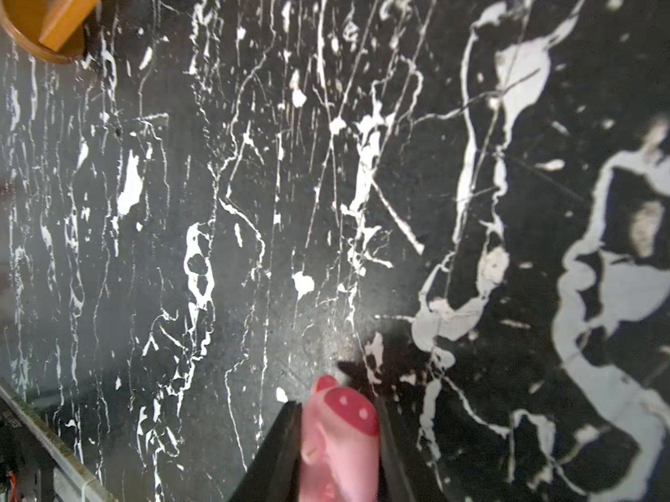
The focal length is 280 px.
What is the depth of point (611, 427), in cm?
7.6
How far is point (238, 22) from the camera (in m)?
0.136
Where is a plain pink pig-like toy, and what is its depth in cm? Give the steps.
Position in the image: (338, 419)
Endpoints: (301, 438), (378, 438)
Size in pixels = 378 - 301 = 77 px
Actual size ~ 2.1 cm
Distance = focal length * actual size / size in pixels = 280 * 2.1 / 77 = 7.6 cm
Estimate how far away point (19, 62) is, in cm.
26.7
